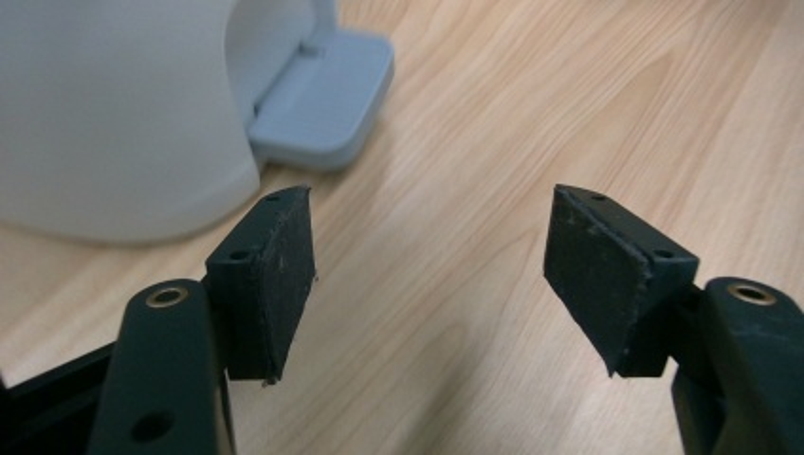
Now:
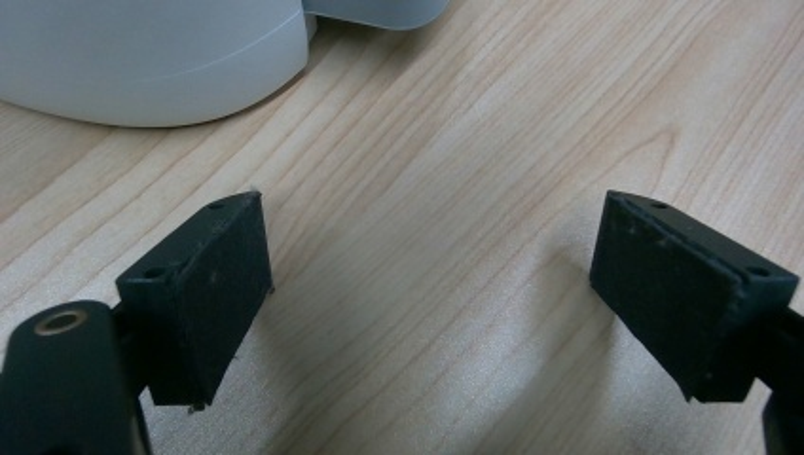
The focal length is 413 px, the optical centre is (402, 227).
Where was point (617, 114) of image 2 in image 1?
[495, 218]
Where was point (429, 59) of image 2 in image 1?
[355, 180]
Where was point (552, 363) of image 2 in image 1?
[439, 415]
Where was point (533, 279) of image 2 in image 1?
[427, 351]
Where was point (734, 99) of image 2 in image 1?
hidden
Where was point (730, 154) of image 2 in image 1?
hidden
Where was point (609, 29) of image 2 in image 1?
[493, 150]
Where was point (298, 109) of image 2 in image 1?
hidden
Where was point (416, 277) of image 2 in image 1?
[339, 354]
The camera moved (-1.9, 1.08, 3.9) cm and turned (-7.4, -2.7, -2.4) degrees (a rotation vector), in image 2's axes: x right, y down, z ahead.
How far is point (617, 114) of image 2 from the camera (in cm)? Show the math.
Same point in image 1: (495, 218)
Lens distortion: small
Without the rotation = (495, 218) rotated by (7.4, 2.7, 2.4) degrees = (518, 168)
Disparity in x = 518 - 617 = -99 px
Pixels from centre = 518 - 402 = 116 px
Depth = (focal length * move right - pixels from centre * move ahead) / disparity = (413 * (-1.9) - 116 * 3.9) / (-99) = (-784.7 - 452.4) / (-99) = -1237.1 / (-99) = 12.5 cm
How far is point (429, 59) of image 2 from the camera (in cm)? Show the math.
Same point in image 1: (355, 180)
Lens distortion: small
Without the rotation = (355, 180) rotated by (7.4, 2.7, 2.4) degrees = (377, 124)
Disparity in y = 124 - 59 = 65 px
Pixels from centre = 124 - 227 = -103 px
Depth = (focal length * move down - pixels from centre * move ahead) / disparity = (413 * 1.08 - (-103) * 3.9) / 65 = (446.04 - (-401.7)) / 65 = 847.74 / 65 = 13.0 cm
